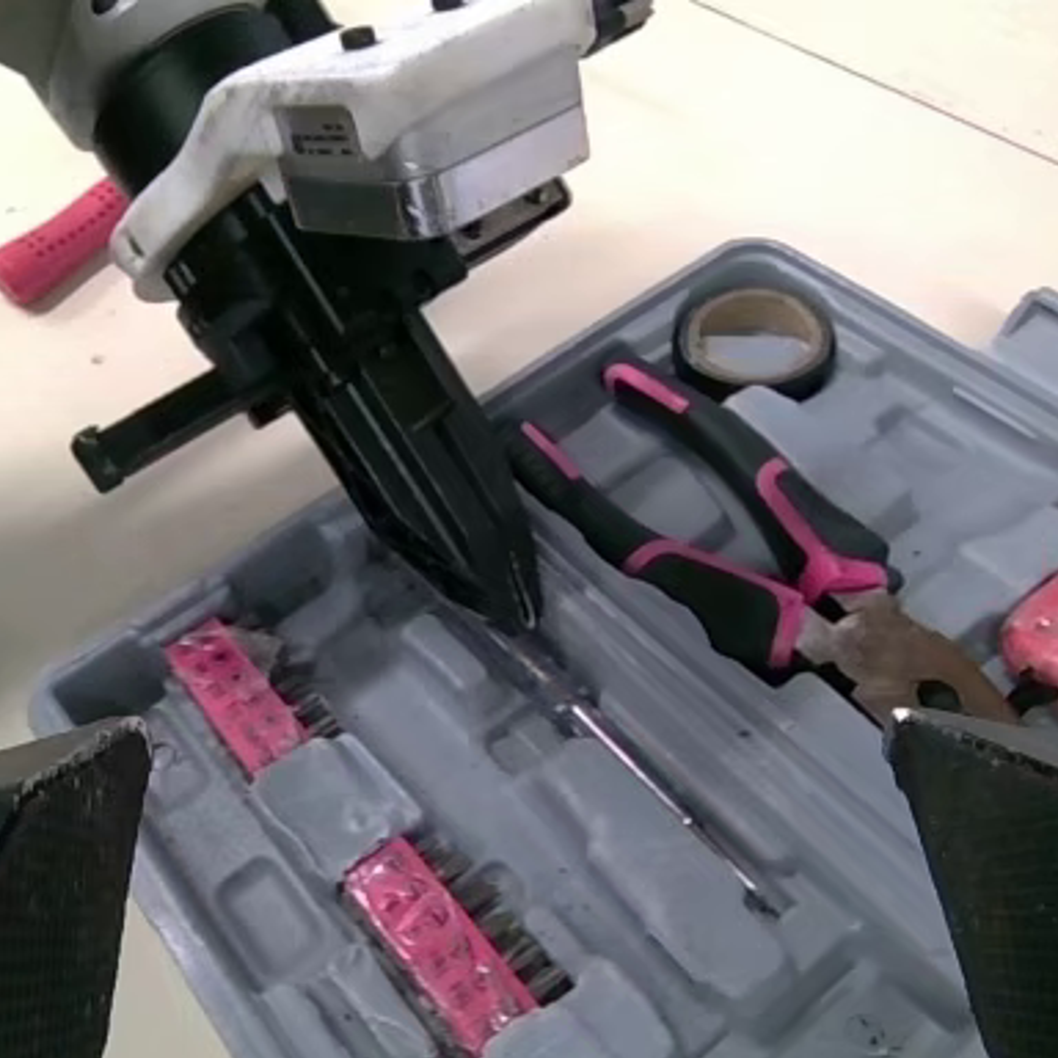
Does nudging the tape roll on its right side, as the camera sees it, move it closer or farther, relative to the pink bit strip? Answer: closer
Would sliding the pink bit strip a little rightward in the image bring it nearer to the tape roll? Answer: yes
